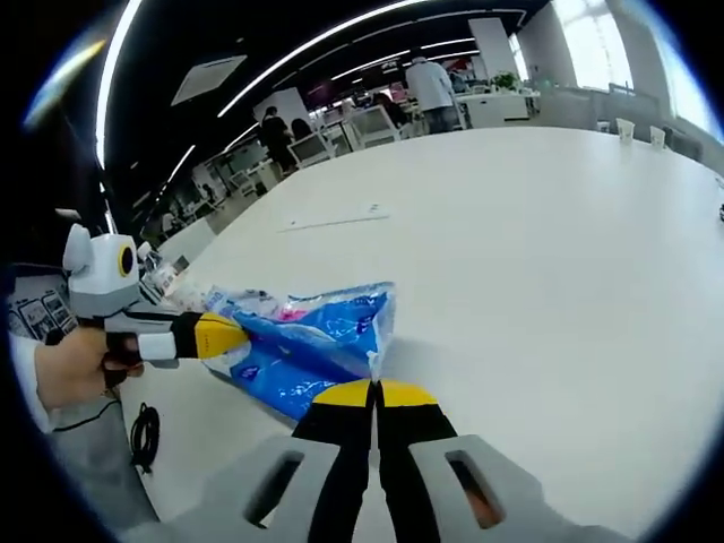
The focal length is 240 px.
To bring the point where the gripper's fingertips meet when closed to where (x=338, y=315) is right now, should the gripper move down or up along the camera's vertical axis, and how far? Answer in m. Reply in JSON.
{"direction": "up", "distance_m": 0.028}

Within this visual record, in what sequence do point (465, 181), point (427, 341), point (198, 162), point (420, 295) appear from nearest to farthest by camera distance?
1. point (427, 341)
2. point (420, 295)
3. point (465, 181)
4. point (198, 162)

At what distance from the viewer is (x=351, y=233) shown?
14.26 inches

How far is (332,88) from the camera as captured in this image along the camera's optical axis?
2.615 metres

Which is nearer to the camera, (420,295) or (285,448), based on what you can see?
(285,448)

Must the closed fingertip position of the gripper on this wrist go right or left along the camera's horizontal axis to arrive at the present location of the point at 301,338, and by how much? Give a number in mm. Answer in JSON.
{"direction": "left", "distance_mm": 56}

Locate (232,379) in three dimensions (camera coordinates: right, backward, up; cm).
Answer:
(-15.9, -21.9, -11.9)

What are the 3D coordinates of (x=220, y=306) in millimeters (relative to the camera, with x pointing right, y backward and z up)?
(-246, -328, -50)

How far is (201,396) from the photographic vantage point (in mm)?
211

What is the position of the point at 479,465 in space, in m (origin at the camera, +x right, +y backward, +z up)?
(0.029, -0.044, -0.051)

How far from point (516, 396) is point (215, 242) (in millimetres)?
906

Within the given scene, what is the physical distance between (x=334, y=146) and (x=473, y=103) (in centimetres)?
186.5

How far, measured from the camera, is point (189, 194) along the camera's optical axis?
173.02 inches

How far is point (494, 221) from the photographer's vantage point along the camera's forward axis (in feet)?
0.866

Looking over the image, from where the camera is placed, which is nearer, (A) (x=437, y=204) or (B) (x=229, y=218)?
(A) (x=437, y=204)

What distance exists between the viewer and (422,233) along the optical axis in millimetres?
296

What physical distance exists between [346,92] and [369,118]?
174.3cm

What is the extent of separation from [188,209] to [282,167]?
338.6cm

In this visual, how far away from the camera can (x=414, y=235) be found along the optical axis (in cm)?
29.8

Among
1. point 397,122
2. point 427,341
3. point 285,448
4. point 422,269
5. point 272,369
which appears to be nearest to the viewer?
point 285,448

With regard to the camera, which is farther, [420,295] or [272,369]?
[420,295]

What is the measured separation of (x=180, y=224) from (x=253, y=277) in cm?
618.4

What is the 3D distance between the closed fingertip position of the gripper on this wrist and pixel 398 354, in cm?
5.7

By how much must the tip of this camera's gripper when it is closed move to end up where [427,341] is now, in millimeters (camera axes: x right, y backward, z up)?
(33, -56, 2)

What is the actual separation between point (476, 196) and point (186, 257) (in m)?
2.287

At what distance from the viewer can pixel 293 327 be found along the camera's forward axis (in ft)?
0.497

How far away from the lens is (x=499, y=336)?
0.527 feet
